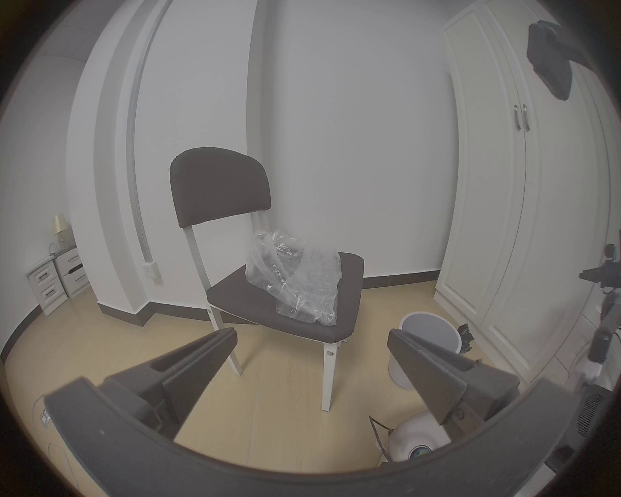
Tell me the distance from the camera to point (x=318, y=335). Answer in centimeters.
Answer: Depth: 27.7 centimetres.
Tell me the distance between point (x=330, y=160) and point (x=365, y=154). Answer in centimeters.
Answer: I get 20.3 centimetres.
Tell me the distance from the camera to point (x=211, y=249). Answer in centimeters.
Answer: About 67.3 centimetres.
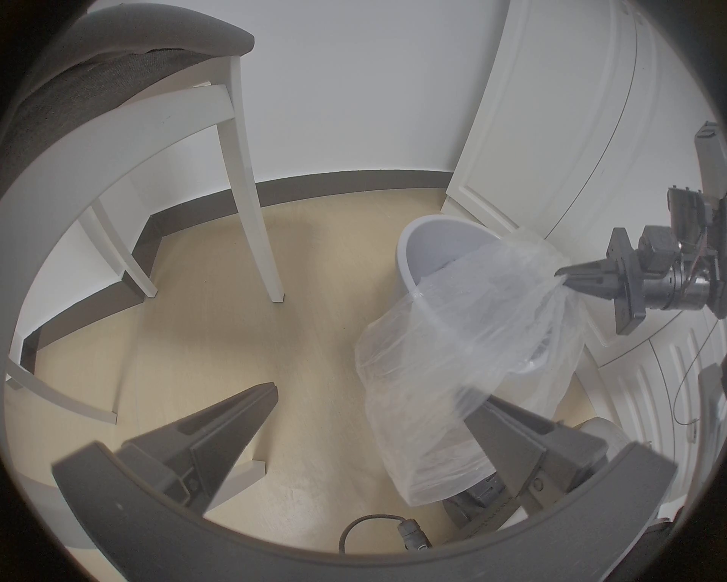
Tell me the distance from the camera to point (x=357, y=327). Answer in centimeters.
Answer: Depth: 40.5 centimetres.
Tell me the distance between point (x=329, y=148) and point (x=400, y=189). Answer in centimeters.
Answer: I get 38.7 centimetres.
Tell me the distance from the camera to point (x=316, y=339). Answer in centimeters.
Answer: About 37.7 centimetres.
